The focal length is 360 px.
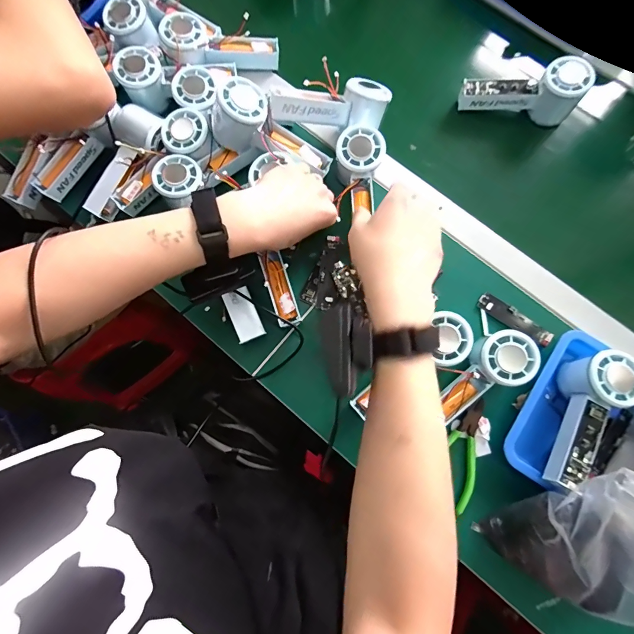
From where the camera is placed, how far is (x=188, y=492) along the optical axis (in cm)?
35.3

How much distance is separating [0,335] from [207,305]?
0.183m

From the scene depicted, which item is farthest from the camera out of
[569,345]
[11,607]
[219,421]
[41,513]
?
[219,421]

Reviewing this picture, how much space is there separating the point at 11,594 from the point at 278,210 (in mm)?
324

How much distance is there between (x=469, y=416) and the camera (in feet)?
1.389

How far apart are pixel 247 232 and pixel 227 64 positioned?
0.311m

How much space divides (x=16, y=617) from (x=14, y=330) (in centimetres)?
18.9

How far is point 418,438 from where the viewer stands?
0.267m

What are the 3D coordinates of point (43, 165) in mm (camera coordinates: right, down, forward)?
(-349, -193, 465)

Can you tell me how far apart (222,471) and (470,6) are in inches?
32.97

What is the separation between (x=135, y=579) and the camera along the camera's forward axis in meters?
0.276

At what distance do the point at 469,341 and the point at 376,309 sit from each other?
153 mm

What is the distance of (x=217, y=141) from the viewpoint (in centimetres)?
44.5

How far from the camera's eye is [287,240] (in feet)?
1.201

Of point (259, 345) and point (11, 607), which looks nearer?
point (11, 607)

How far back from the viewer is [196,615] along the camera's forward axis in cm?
29.0

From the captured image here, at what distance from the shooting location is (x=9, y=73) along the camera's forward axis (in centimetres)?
30.9

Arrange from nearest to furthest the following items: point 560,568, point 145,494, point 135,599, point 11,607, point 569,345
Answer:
point 11,607 → point 135,599 → point 145,494 → point 560,568 → point 569,345

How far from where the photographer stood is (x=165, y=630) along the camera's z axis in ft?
0.871

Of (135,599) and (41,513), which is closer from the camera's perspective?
(41,513)

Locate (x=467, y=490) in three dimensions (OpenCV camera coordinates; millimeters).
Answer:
(168, 194, 407)

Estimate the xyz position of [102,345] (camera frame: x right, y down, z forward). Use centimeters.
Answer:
(-46.9, 6.1, 79.6)
